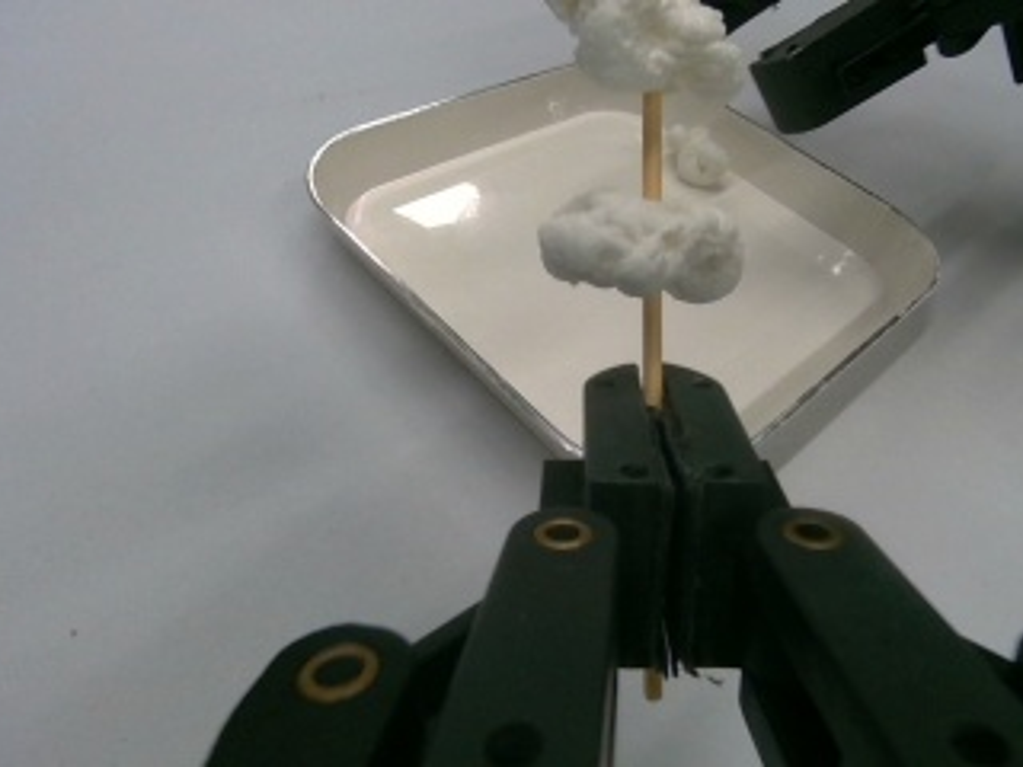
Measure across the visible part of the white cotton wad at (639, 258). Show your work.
Actual size: about 1.3 cm
Opposite edges: (633, 295), (648, 204)
Size in pixels = sqrt((648 - 633)^2 + (295 - 204)^2) = 92 px
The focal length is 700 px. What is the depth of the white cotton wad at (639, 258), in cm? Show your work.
Distance from the camera = focal length * actual size / size in pixels = 700 * 1.3 / 92 = 9.9 cm
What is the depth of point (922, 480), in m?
0.18
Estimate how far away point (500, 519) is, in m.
0.15
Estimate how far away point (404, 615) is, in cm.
13.7
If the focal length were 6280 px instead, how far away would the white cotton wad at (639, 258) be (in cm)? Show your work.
Distance from the camera = focal length * actual size / size in pixels = 6280 * 1.3 / 92 = 88.7 cm
